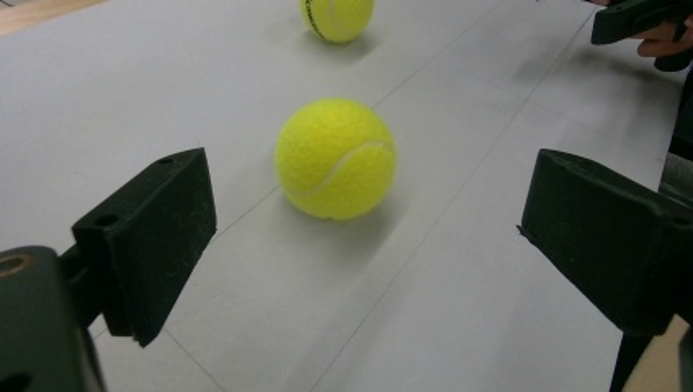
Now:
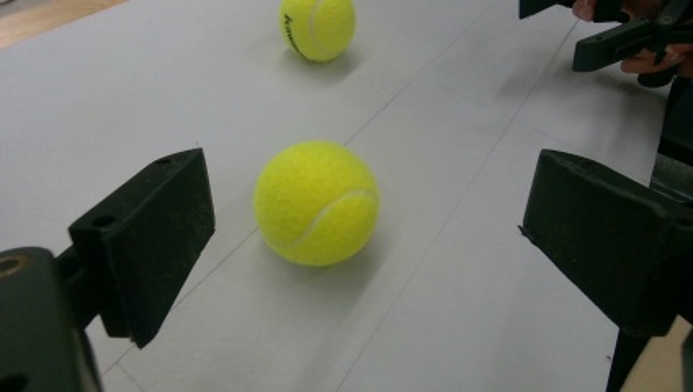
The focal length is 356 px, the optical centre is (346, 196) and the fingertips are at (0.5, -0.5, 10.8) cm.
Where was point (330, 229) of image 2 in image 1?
[350, 176]
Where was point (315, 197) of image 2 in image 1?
[336, 144]
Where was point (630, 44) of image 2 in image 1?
[650, 15]
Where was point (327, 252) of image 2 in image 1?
[345, 201]
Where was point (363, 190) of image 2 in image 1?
[382, 142]
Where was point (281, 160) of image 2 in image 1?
[304, 113]
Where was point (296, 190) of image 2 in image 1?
[318, 137]
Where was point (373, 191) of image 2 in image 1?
[391, 146]
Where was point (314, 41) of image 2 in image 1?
[333, 20]
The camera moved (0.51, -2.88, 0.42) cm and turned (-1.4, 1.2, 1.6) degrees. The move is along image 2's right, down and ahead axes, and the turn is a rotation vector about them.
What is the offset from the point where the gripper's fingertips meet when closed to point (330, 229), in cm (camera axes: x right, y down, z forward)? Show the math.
Same point in image 1: (350, 176)
Lens distortion: small
With the camera's turn undone = (350, 176) rotated by (1.4, -1.2, -1.6) degrees = (342, 167)
Disparity in y = 167 - 229 = -62 px
Pixels from centre = 167 - 196 = -29 px
Depth = (focal length × move down - pixels from centre × move ahead) / disparity = (356 × (-2.88) - (-29) × 0.42) / (-62) = (-1025.28 - (-12.18)) / (-62) = -1013.1 / (-62) = 16.3 cm
Right of the camera = (x - centre x) × depth / focal length = (330 - 346) × 16.3 / 356 = -0.7 cm
Down from the camera = (y - centre y) × depth / focal length = (229 - 196) × 16.3 / 356 = 1.5 cm
Offset = (right, down, depth) - fingertips = (-0.7, 1.5, 16.3) - (0.5, -0.5, 10.8) = (-1.2, 2.0, 5.5) cm
Between the fingers? no
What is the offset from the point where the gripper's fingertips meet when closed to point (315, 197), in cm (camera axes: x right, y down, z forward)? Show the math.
Same point in image 1: (336, 144)
Lens distortion: small
With the camera's turn undone = (336, 144) rotated by (1.4, -1.2, -1.6) degrees = (327, 135)
Disparity in y = 135 - 197 = -62 px
Pixels from centre = 135 - 196 = -61 px
Depth = (focal length × move down - pixels from centre × move ahead) / disparity = (356 × (-2.88) - (-61) × 0.42) / (-62) = (-1025.28 - (-25.62)) / (-62) = -999.66 / (-62) = 16.1 cm
Right of the camera = (x - centre x) × depth / focal length = (315 - 346) × 16.1 / 356 = -1.4 cm
Down from the camera = (y - centre y) × depth / focal length = (197 - 196) × 16.1 / 356 = 0.0 cm
Offset = (right, down, depth) - fingertips = (-1.4, 0.0, 16.1) - (0.5, -0.5, 10.8) = (-1.9, 0.5, 5.3) cm
Between the fingers? no
